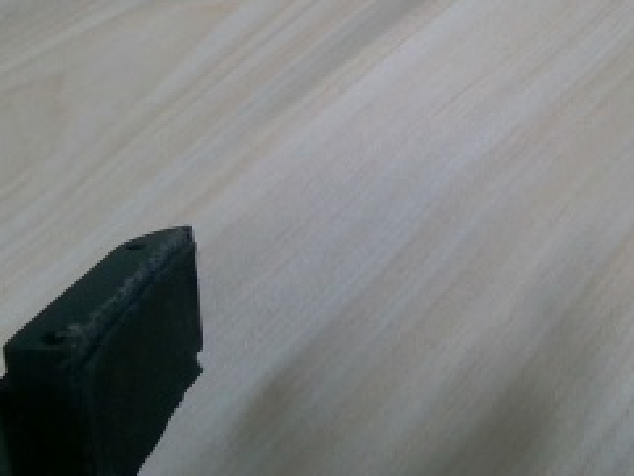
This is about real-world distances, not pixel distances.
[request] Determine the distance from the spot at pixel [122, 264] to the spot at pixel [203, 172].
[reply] 7.4 centimeters
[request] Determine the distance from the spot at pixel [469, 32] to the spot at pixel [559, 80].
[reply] 3.1 centimeters
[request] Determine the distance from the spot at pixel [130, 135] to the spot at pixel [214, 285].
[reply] 5.2 centimeters
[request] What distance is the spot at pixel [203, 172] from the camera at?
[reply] 15.4 centimeters
